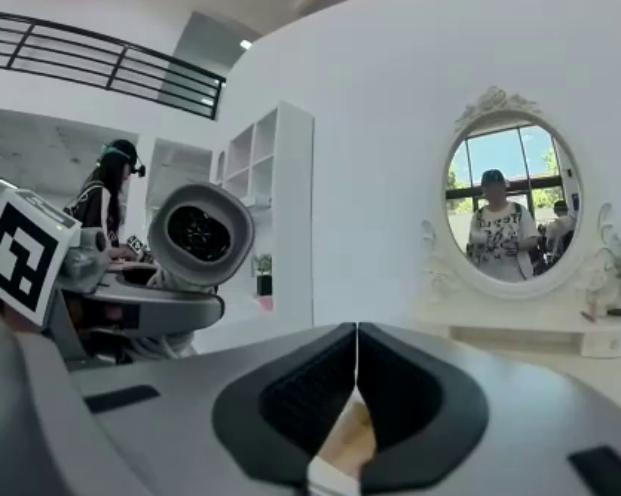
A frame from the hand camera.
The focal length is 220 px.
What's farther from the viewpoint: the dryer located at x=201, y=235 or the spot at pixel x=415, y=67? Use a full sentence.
For the dryer located at x=201, y=235 versus the spot at pixel x=415, y=67, the deeper object is the spot at pixel x=415, y=67.
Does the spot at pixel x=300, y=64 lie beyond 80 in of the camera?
no
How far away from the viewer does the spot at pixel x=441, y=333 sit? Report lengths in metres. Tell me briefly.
The spot at pixel x=441, y=333 sits 0.604 m from the camera.
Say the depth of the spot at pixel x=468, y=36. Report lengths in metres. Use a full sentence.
In camera coordinates, the spot at pixel x=468, y=36 has a depth of 0.516 m.
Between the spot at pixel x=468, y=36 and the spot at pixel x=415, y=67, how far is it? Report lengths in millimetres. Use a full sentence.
The segment joining the spot at pixel x=415, y=67 and the spot at pixel x=468, y=36 has a length of 273 mm.
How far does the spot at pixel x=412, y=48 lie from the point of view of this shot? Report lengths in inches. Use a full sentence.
The spot at pixel x=412, y=48 has a depth from the camera of 28.2 in.
